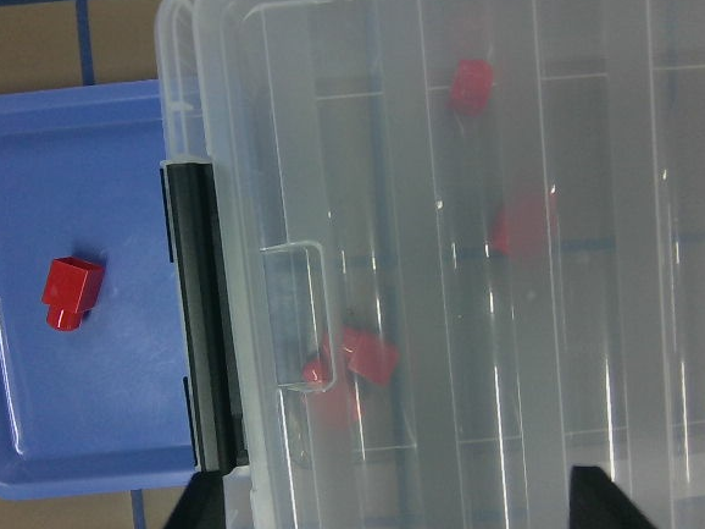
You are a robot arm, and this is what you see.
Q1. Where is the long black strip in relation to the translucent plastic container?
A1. On the container's left side

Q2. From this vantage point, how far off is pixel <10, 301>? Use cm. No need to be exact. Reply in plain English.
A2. About 48 centimetres.

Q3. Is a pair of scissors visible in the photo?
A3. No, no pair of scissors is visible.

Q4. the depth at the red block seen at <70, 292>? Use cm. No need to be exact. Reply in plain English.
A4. It's 45 centimetres away.

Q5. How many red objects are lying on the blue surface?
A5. One red object

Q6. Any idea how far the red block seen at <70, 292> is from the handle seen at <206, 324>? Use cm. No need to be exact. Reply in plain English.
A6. approx 20 centimetres

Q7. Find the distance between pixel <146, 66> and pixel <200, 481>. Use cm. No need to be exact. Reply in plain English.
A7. Just about 41 centimetres.

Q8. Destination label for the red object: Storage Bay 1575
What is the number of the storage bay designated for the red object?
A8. The designated storage bay is number 1575.

